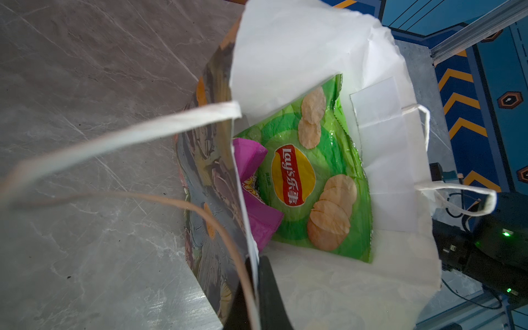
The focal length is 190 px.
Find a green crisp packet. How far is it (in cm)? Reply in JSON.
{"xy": [312, 182], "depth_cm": 22.0}
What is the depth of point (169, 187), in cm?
31.7
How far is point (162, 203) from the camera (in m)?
0.31
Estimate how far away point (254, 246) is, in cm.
8.8
